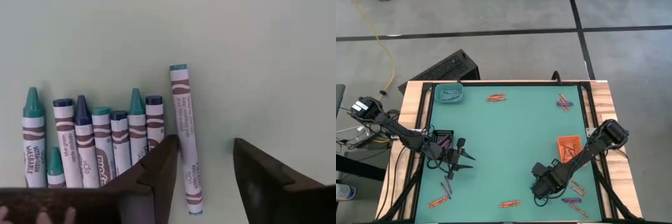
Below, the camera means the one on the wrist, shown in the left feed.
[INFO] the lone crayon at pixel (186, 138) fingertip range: 1.4 centimeters
